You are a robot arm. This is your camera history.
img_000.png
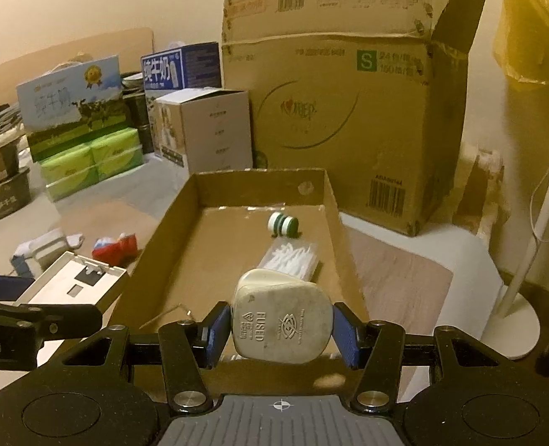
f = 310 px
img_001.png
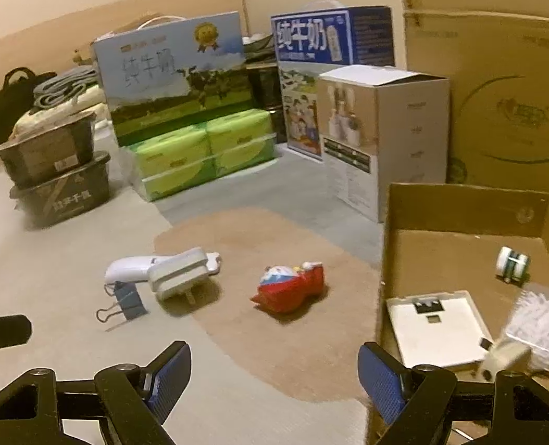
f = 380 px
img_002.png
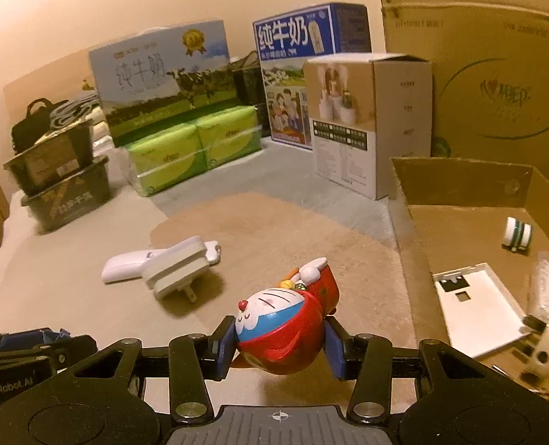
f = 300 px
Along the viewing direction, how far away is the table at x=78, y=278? Maybe 33 centimetres.
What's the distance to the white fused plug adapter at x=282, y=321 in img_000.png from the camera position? Approximately 12 centimetres.
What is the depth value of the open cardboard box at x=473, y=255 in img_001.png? Its depth is about 41 centimetres.
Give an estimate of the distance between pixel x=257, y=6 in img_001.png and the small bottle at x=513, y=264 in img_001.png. Somewhere around 182 centimetres.
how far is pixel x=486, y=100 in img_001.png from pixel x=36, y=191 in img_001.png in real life Around 71 centimetres.
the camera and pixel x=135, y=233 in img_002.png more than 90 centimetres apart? no
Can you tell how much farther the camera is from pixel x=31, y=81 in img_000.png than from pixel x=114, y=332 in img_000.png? 42 centimetres.
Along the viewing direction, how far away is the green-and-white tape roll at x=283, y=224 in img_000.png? I'd estimate 42 centimetres.
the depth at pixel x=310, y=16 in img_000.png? The depth is 38 centimetres.
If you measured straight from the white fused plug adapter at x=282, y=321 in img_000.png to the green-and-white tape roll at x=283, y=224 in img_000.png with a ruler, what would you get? It comes to 30 centimetres.
